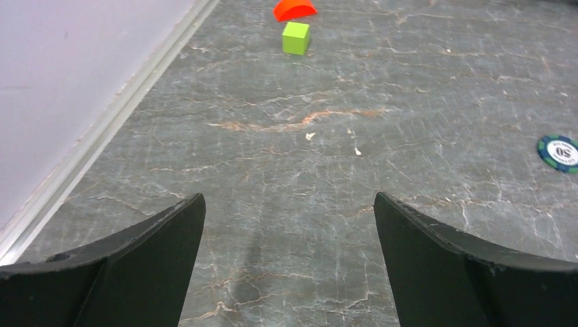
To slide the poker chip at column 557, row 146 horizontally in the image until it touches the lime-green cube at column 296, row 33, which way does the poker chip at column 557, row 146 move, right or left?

left

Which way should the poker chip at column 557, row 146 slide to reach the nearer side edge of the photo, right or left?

right

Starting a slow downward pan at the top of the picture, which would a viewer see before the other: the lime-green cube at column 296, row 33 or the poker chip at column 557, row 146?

the lime-green cube

